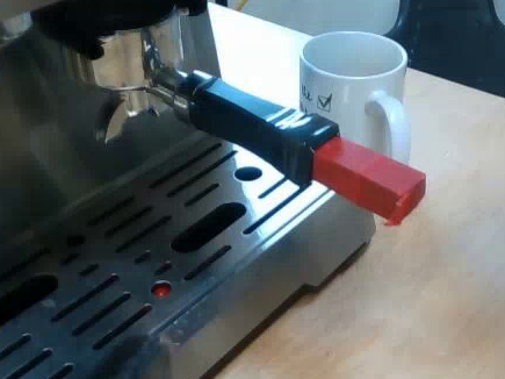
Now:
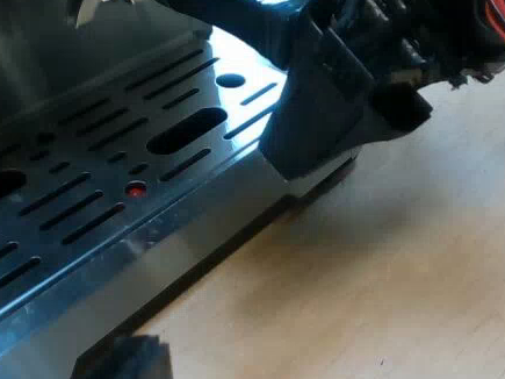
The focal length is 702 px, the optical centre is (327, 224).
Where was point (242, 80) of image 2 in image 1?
[259, 173]
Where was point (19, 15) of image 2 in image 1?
[51, 128]
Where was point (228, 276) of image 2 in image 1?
[249, 366]
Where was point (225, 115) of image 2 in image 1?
[244, 209]
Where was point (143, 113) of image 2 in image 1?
[167, 210]
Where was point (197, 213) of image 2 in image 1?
[220, 310]
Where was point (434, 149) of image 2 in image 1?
[444, 228]
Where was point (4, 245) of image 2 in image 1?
[38, 352]
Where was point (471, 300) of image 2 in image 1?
out of view
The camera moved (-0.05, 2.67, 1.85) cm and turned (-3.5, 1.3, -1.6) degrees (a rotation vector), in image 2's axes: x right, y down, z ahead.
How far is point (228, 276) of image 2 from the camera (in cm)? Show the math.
In image 1: (249, 366)
Lens distortion: small
With the camera's turn undone = (249, 366) rotated by (3.5, -1.3, 1.6) degrees = (230, 320)
Shift in y = 320 - 276 = 44 px
Pixels from centre = 320 - 224 = 96 px
Depth = (focal length * move down - pixels from centre * move ahead) / shift = (702 * 2.67 - 96 * 1.85) / 44 = (1874.34 - 177.6) / 44 = 1696.74 / 44 = 38.6 cm
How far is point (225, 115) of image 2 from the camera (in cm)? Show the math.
In image 1: (244, 209)
Lens distortion: small
With the camera's turn undone = (244, 209) rotated by (3.5, -1.3, 1.6) degrees = (229, 163)
Shift in y = 163 - 115 = 48 px
Pixels from centre = 163 - 224 = -61 px
Depth = (focal length * move down - pixels from centre * move ahead) / shift = (702 * 2.67 - (-61) * 1.85) / 48 = (1874.34 - (-112.85)) / 48 = 1987.19 / 48 = 41.4 cm
